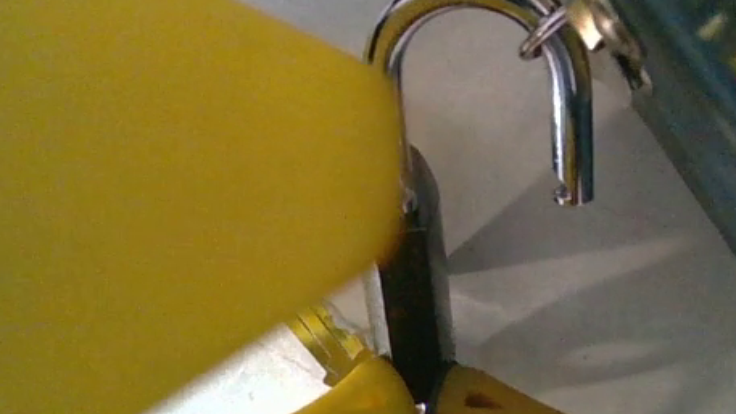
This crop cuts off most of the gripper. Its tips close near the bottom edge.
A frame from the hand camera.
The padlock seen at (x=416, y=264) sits 0.9 inches from the gripper's fingertips.
